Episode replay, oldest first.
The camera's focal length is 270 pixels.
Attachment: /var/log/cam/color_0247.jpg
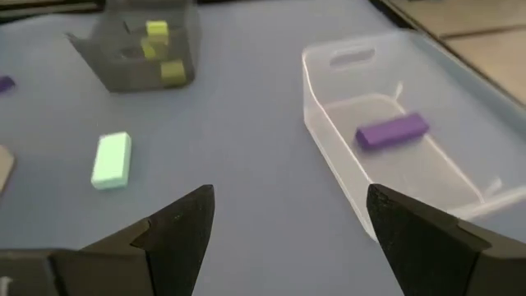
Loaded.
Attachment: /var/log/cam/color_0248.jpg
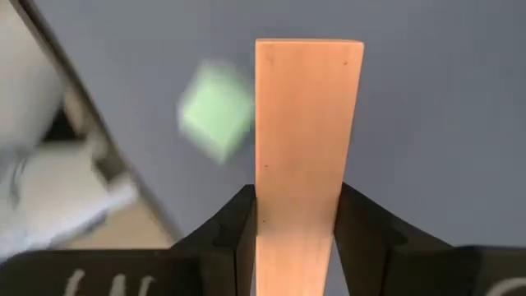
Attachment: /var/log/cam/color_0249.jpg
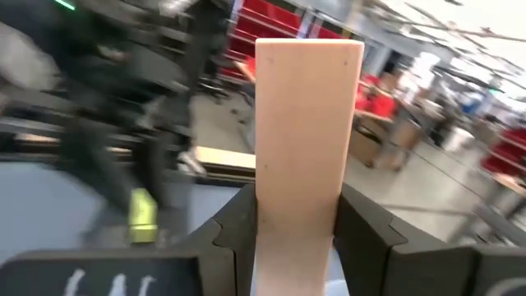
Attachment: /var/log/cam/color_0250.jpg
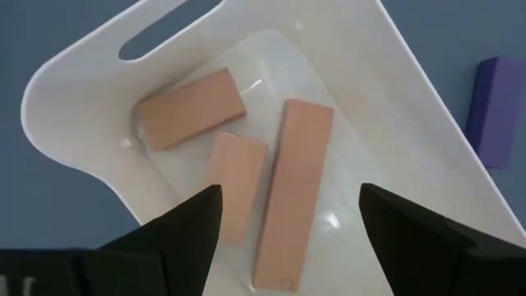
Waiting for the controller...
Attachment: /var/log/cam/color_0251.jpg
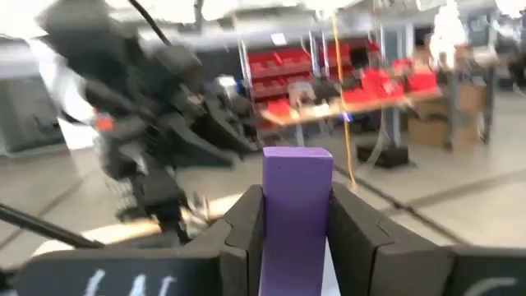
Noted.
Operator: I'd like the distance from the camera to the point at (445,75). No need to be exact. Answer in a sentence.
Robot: The estimated depth of the point at (445,75) from the camera is 275 cm.
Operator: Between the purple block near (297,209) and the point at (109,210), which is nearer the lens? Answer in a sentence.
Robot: Between the point at (109,210) and the purple block near (297,209), the one more in the foreground is the purple block near (297,209).
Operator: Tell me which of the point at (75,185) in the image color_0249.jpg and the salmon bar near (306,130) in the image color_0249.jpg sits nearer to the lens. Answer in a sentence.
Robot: When the point at (75,185) in the image color_0249.jpg and the salmon bar near (306,130) in the image color_0249.jpg are compared by distance to the camera, the closer is the salmon bar near (306,130) in the image color_0249.jpg.
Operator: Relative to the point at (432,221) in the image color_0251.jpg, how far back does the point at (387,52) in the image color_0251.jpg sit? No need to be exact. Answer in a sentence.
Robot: The point at (387,52) in the image color_0251.jpg is farther from the camera than the point at (432,221) in the image color_0251.jpg by 239 cm.
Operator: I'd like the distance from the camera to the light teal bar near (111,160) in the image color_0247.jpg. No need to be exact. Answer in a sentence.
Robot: Along the camera's viewing axis, the light teal bar near (111,160) in the image color_0247.jpg is 26 cm out.
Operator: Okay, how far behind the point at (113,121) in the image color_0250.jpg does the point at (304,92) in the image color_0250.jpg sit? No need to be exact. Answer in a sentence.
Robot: The additional distance from the camera to the point at (304,92) in the image color_0250.jpg, beyond the point at (113,121) in the image color_0250.jpg, is 4 cm.
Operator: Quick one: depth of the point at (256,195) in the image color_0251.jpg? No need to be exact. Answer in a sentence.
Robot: The depth of the point at (256,195) in the image color_0251.jpg is 9 cm.
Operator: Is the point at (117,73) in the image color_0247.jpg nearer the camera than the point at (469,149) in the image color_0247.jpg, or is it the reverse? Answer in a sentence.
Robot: Between the point at (117,73) in the image color_0247.jpg and the point at (469,149) in the image color_0247.jpg, the lens is nearest to the point at (469,149) in the image color_0247.jpg.
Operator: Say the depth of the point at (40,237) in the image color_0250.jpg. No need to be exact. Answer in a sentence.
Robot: In camera coordinates, the point at (40,237) in the image color_0250.jpg has a depth of 17 cm.
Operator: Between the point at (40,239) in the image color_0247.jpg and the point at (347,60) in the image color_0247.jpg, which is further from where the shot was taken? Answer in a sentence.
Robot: As for the point at (347,60) in the image color_0247.jpg and the point at (40,239) in the image color_0247.jpg, the farther away is the point at (347,60) in the image color_0247.jpg.
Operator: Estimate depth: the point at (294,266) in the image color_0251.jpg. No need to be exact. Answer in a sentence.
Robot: Looking through the camera, the point at (294,266) in the image color_0251.jpg is about 10 cm away.
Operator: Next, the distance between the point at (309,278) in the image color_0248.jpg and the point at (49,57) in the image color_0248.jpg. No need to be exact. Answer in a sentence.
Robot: Going straight from the point at (309,278) in the image color_0248.jpg to the point at (49,57) in the image color_0248.jpg covers 20 cm.
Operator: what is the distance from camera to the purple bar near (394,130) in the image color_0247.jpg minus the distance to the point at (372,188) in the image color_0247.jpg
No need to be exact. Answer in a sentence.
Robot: Taking the point at (372,188) in the image color_0247.jpg as the reference, the purple bar near (394,130) in the image color_0247.jpg is farther away by 18 cm.
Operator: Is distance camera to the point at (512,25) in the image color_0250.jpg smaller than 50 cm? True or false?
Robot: True
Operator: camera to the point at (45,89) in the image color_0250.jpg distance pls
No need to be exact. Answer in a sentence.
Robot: The estimated depth of the point at (45,89) in the image color_0250.jpg from the camera is 10 cm.
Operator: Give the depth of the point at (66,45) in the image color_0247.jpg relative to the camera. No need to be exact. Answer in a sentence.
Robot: The scene depth at the point at (66,45) in the image color_0247.jpg is 43 cm.
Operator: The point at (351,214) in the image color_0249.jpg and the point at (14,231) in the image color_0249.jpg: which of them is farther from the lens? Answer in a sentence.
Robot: Of the point at (351,214) in the image color_0249.jpg and the point at (14,231) in the image color_0249.jpg, the more distant from the viewpoint is the point at (14,231) in the image color_0249.jpg.
